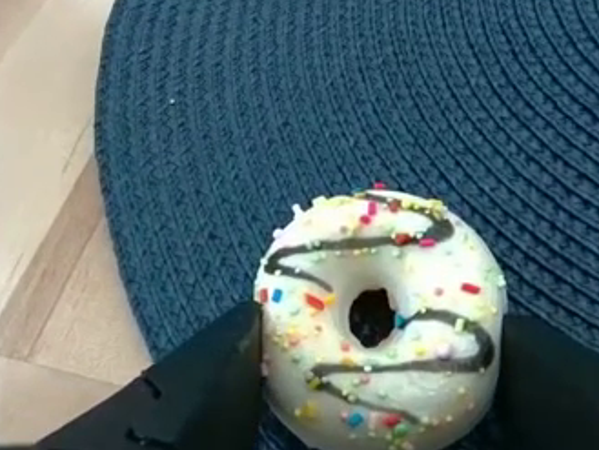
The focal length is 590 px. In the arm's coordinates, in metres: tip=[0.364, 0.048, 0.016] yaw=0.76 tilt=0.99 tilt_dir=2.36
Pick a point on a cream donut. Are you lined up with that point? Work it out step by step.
Cream donut: pixel (379, 405)
Spot straight below the gripper: (383, 332)
Error right in the picture ≈ -0.002 m
Error up in the picture ≈ -0.016 m
Picture right, in the arm's axes = (cos(yaw), sin(yaw)) = (cos(0.76), sin(0.76)) = (0.725, 0.689)
Picture up, in the arm's axes = (-sin(yaw), cos(yaw)) = (-0.689, 0.725)
Move = error right * picture right + error up * picture up = -0.002 * (0.725, 0.689) + (-0.016) * (-0.689, 0.725) = (0.010, -0.013) m
New position = tip + move = (0.364, 0.048) + (0.010, -0.013) = (0.374, 0.035) m
Length of the move = sqrt(0.010^2 + (-0.013)^2) = 0.016 m
Lined up (within 0.02 m)? 0.016 < 0.02, so yes
